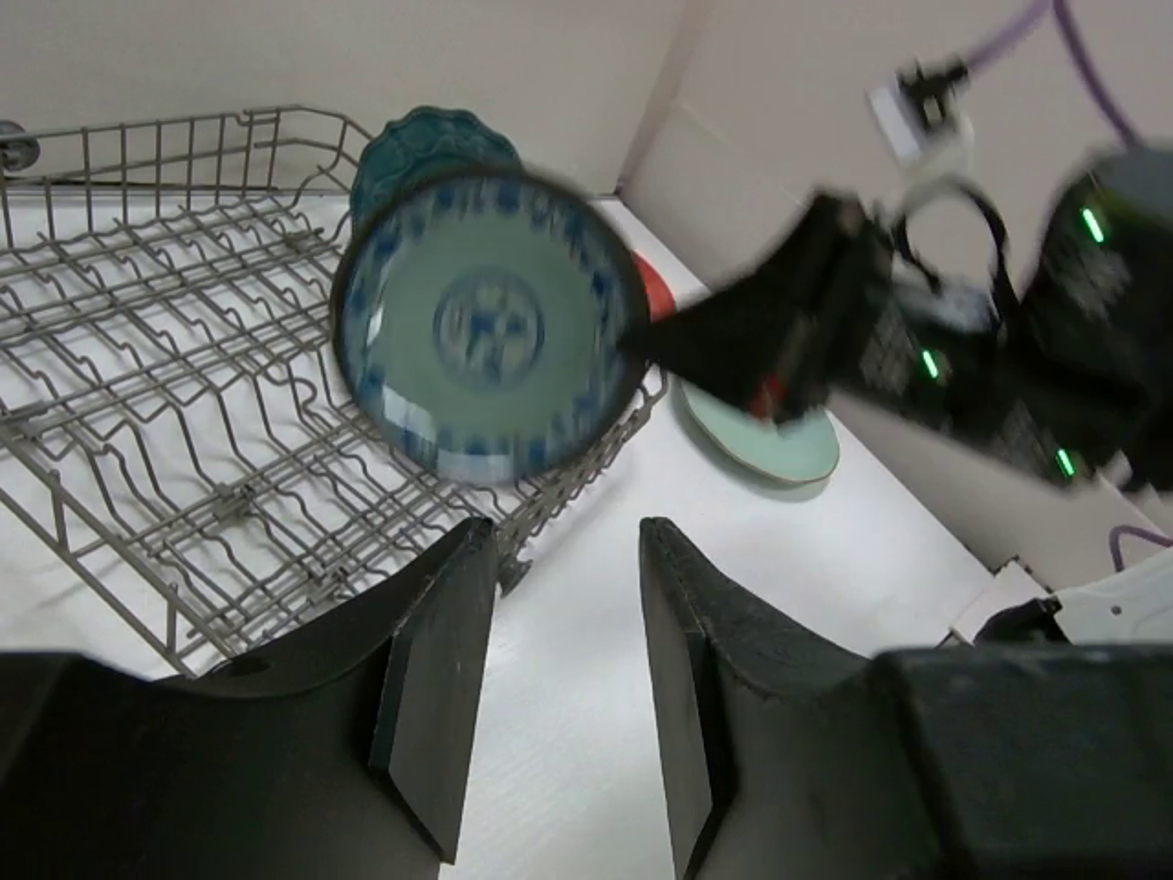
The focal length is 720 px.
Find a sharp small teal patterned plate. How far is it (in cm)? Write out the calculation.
Pixel: (486, 297)
Edge pixels: (381, 207), (597, 436)
Span in the image = sqrt((597 - 381)^2 + (436 - 207)^2) = 315 px
Physical span ≈ 14.6 cm
Depth = focal length * physical span / span in the image = 720 * 14.6 / 315 = 33.4 cm
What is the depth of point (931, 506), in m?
0.88
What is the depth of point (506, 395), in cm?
35.8
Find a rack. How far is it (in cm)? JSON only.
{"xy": [202, 475], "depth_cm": 46.9}
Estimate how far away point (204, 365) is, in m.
0.53
